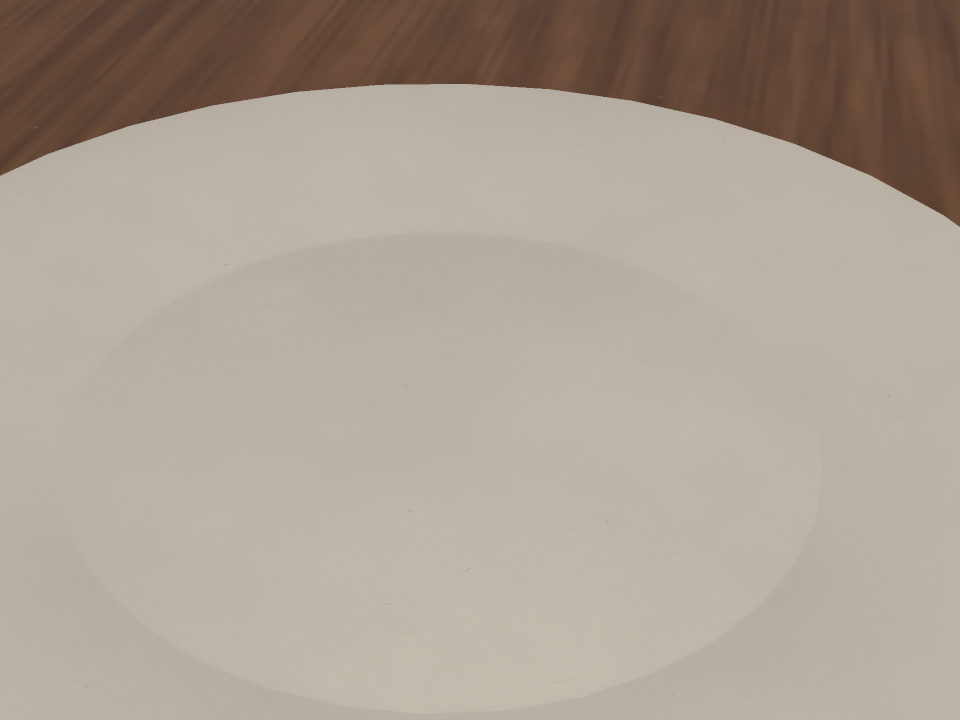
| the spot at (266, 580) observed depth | 22.0 centimeters |
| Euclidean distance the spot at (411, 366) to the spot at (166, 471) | 5.1 centimeters |
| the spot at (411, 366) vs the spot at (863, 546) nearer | the spot at (863, 546) |
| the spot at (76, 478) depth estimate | 23.9 centimeters |
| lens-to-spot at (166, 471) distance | 24.1 centimeters |
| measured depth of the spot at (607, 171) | 31.6 centimeters |
